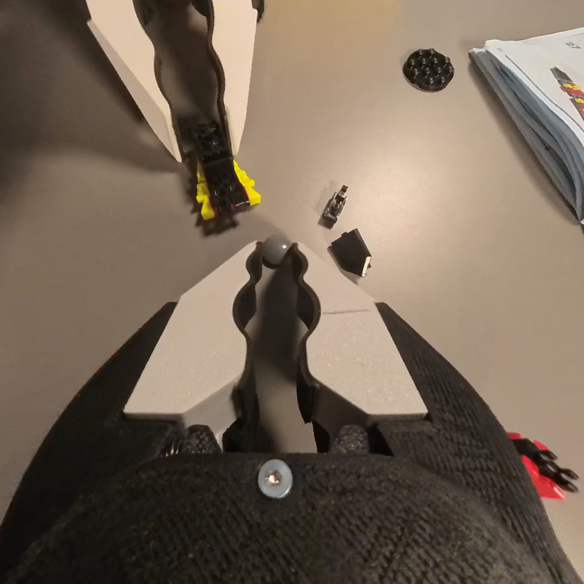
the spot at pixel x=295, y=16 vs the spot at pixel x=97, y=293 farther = the spot at pixel x=295, y=16
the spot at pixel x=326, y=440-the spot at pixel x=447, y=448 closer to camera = the spot at pixel x=447, y=448
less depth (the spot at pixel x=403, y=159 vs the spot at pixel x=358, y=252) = the spot at pixel x=358, y=252
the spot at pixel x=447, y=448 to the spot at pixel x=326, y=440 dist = 8.5 cm
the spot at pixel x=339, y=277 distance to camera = 10.9 cm
